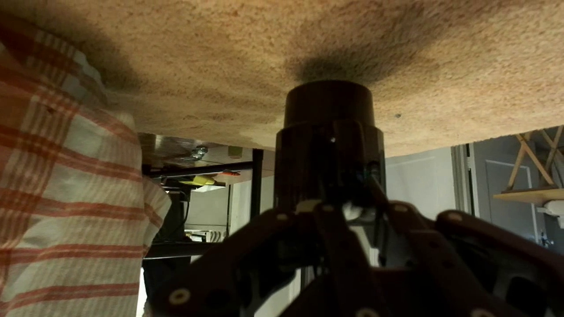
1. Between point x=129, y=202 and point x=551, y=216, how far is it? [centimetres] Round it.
approx 326 centimeters
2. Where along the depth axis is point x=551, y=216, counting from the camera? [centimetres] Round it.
It's 257 centimeters away.
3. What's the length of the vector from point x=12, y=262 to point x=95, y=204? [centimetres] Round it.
Roughly 5 centimeters in a straight line.
